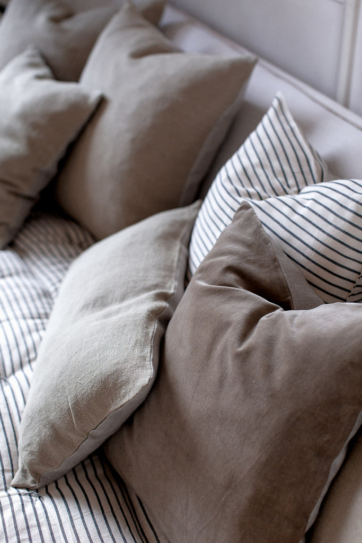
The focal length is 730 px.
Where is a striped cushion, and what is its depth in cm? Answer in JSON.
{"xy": [256, 176], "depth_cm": 125.7}
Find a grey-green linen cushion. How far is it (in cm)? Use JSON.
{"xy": [103, 343], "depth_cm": 109.8}
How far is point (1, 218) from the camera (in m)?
1.61
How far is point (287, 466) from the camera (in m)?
0.90
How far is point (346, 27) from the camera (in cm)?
143.5
